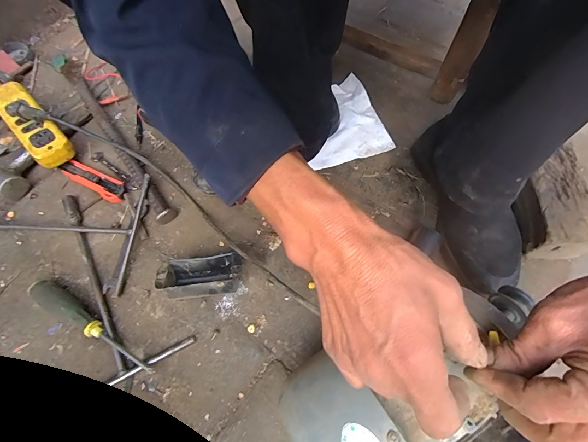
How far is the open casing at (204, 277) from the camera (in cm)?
41.6
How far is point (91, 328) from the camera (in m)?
0.397
